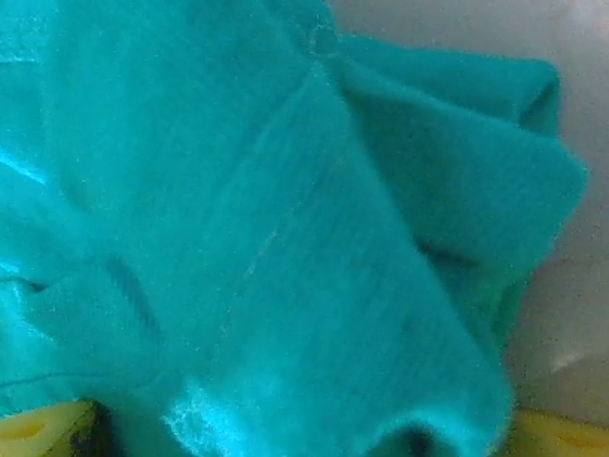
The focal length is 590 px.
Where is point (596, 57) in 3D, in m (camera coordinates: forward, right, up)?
(0.067, 0.034, 0.020)

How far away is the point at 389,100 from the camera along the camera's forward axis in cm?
6.7

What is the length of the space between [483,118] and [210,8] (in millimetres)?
33

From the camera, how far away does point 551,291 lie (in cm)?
7.8

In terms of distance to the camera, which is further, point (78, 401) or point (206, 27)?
point (78, 401)

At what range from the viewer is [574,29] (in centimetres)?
6.8

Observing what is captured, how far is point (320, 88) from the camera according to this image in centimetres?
6.4

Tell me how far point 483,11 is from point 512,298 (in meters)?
0.04

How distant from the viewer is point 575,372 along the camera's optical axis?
8.0 centimetres

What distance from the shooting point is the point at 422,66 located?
2.78 inches

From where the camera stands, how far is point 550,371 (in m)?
0.08

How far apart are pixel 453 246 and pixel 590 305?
0.02 m

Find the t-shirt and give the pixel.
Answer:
[267,311]

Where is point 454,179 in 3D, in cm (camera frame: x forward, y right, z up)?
(6.6, 1.7, 0.6)

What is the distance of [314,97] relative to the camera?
2.50 inches
